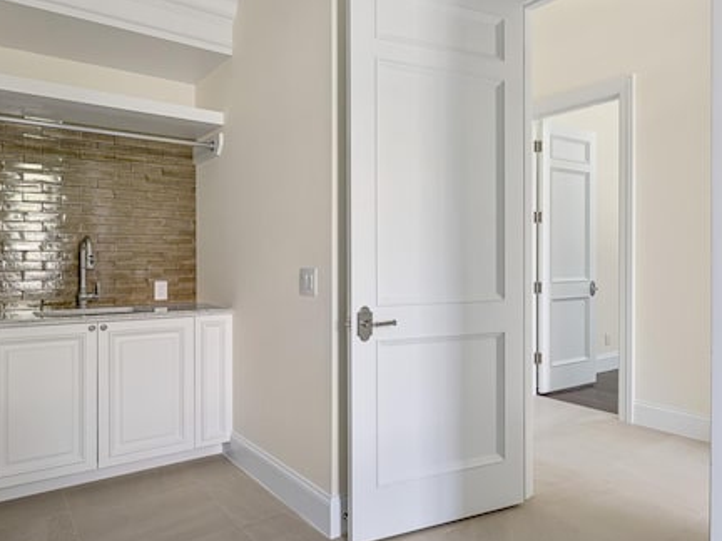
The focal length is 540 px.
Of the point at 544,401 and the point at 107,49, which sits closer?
the point at 107,49

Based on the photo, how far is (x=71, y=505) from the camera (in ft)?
8.13

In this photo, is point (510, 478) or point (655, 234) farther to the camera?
point (655, 234)

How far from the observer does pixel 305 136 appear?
227cm

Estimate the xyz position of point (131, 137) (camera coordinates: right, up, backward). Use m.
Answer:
(-1.39, 0.81, -3.25)

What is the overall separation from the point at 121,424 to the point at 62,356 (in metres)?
0.45

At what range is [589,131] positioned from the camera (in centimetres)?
486

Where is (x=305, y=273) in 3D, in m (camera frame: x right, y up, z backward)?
(-0.24, -0.01, -2.28)

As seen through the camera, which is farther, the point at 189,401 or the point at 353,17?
the point at 189,401

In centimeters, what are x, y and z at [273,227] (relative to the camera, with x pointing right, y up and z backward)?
(-42, 21, -255)

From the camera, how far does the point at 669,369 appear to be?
343cm

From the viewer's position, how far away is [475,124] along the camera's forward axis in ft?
7.24

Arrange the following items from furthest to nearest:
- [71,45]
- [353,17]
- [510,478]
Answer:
[71,45] → [510,478] → [353,17]

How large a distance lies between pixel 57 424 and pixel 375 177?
1.89 meters

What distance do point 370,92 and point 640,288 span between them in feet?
8.36

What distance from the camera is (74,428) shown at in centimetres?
260

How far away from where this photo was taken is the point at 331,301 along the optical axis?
2112 millimetres

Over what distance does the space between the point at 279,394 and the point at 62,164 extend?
189cm

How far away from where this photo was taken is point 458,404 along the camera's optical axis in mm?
2226

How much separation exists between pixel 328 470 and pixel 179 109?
2.05m

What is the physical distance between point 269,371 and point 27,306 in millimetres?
1498

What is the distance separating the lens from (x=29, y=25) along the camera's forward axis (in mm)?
2626

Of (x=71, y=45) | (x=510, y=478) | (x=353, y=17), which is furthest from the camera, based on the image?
(x=71, y=45)
